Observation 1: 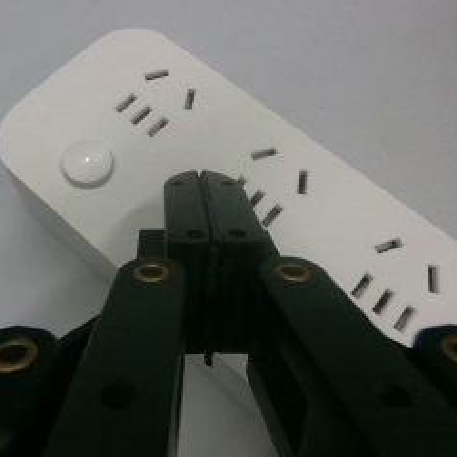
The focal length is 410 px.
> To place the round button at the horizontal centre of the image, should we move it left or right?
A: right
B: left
A
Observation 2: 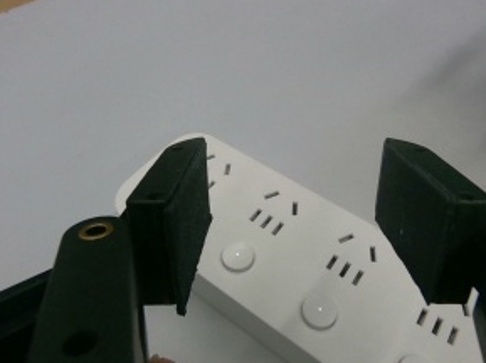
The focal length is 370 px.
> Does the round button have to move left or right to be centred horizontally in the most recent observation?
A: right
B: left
B
